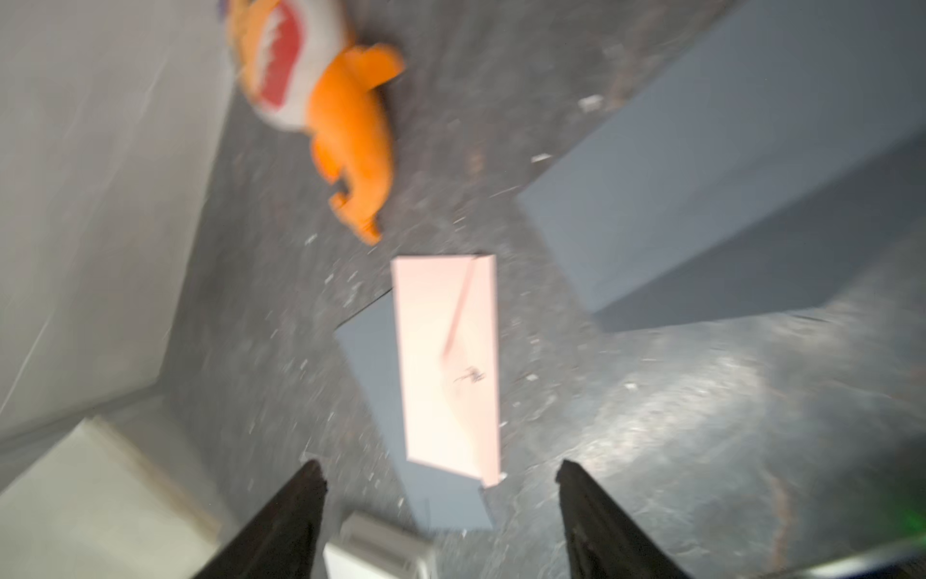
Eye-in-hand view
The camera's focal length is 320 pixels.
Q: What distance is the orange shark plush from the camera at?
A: 26.7 cm
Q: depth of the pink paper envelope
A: 32.7 cm
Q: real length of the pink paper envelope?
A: 22.4 cm
